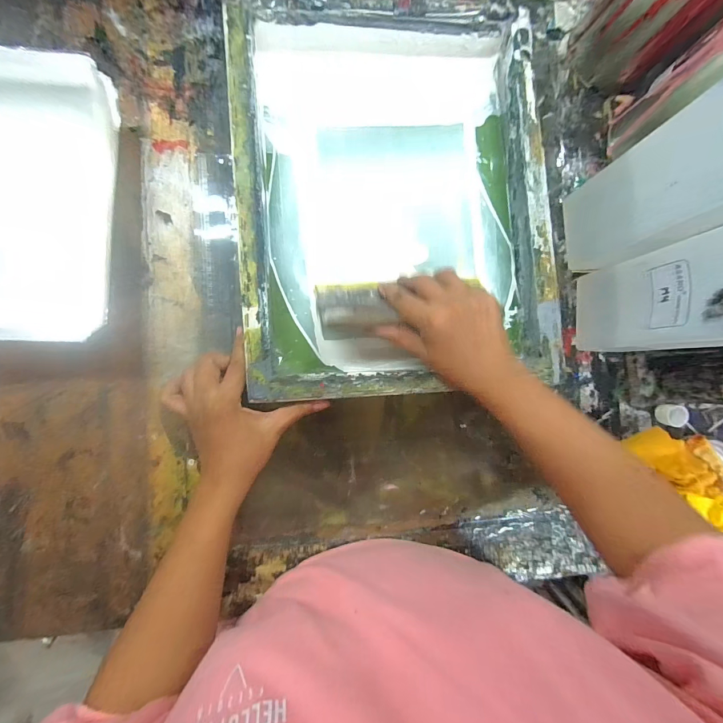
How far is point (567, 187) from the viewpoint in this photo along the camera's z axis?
0.444 metres

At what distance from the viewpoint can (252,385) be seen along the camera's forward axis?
0.352 meters

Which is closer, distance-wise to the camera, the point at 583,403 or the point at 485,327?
the point at 485,327

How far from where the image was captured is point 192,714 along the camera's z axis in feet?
0.699

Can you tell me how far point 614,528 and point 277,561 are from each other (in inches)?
13.21

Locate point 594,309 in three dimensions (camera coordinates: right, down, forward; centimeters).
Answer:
(27.4, -6.3, 41.1)

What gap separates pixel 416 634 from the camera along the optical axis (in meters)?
0.239

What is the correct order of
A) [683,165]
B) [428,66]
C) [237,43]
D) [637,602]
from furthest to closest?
[428,66]
[237,43]
[683,165]
[637,602]

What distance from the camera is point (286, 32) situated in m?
0.385

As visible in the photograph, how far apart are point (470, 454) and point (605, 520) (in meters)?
0.243

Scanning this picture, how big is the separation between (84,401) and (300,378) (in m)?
0.245

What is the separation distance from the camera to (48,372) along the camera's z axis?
14.69 inches

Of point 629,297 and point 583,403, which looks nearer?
point 629,297

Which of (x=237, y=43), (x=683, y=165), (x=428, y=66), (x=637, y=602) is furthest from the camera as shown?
(x=428, y=66)

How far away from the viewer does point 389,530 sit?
413 millimetres

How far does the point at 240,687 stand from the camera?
0.214 m

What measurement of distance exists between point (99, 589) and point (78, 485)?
0.371 feet

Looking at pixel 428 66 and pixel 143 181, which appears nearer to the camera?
pixel 143 181

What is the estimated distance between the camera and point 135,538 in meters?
0.378

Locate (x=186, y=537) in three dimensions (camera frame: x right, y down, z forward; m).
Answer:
(-0.170, 0.169, 0.334)

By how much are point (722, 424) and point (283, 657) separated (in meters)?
0.585

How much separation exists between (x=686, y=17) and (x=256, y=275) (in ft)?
1.697

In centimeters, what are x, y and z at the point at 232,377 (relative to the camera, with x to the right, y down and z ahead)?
(-13.3, 1.6, 35.3)
